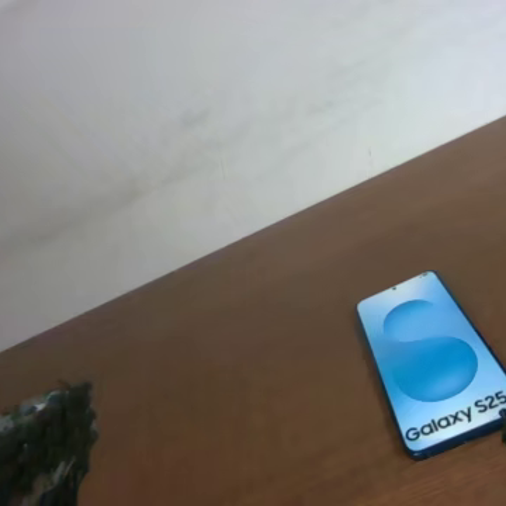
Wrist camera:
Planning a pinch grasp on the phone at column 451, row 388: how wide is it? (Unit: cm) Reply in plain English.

7.5 cm wide.

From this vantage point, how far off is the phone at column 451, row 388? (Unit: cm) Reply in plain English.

It's roughly 29.3 cm from the lens.

